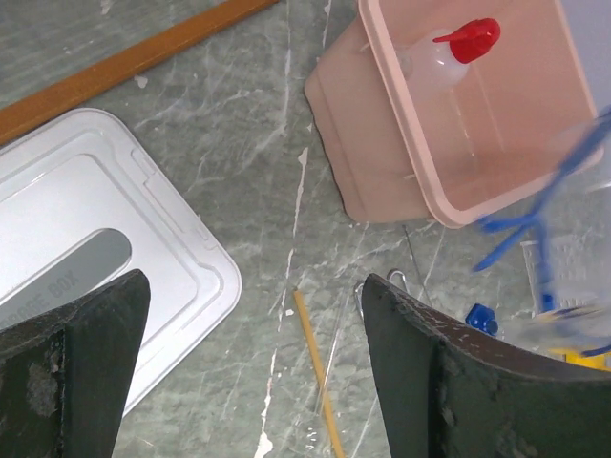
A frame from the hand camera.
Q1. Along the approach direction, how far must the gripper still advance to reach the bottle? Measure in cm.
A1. 31.1 cm

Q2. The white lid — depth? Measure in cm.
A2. 29.8 cm

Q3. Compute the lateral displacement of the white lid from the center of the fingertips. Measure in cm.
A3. left 18.8 cm

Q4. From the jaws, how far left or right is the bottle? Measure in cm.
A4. right 16.5 cm

